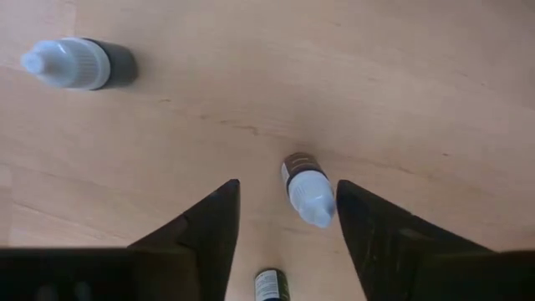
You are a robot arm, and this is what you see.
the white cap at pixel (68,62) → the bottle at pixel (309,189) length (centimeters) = 8.7
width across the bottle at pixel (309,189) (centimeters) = 1.6
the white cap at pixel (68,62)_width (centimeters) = 1.5
